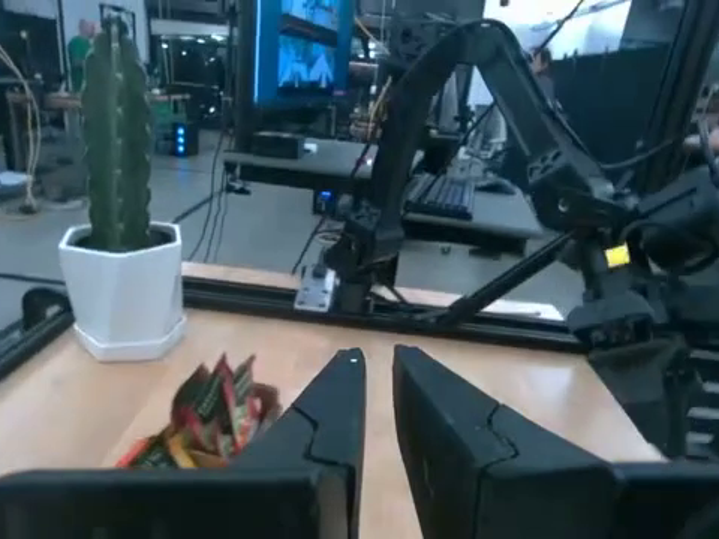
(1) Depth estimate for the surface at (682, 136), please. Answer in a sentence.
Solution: Along the camera's viewing axis, the surface at (682, 136) is 623 mm out.
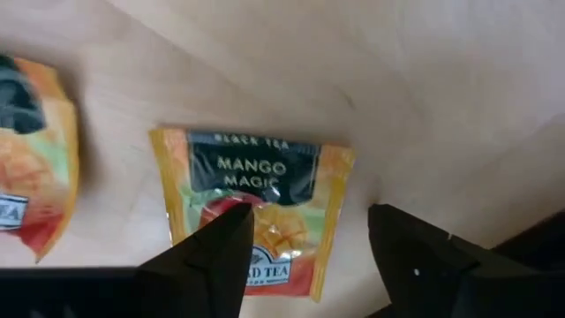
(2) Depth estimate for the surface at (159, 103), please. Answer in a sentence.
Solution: Along the camera's viewing axis, the surface at (159, 103) is 91 mm out.
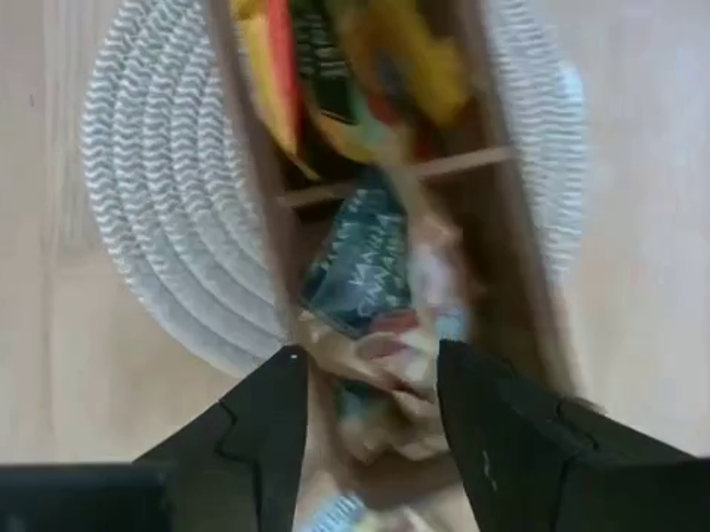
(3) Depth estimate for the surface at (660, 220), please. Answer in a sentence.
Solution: Along the camera's viewing axis, the surface at (660, 220) is 223 mm out.
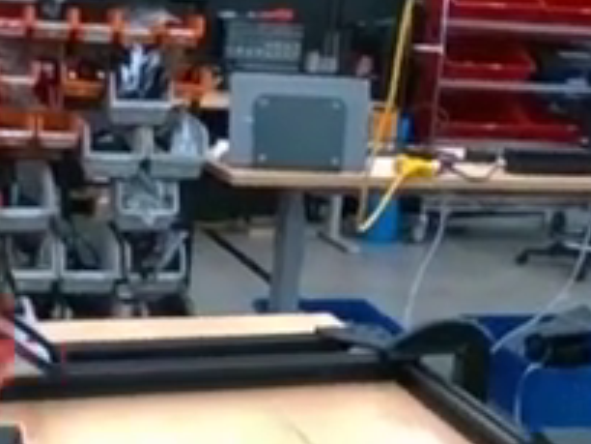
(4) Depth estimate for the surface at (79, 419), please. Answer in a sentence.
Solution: Along the camera's viewing axis, the surface at (79, 419) is 641 mm out.
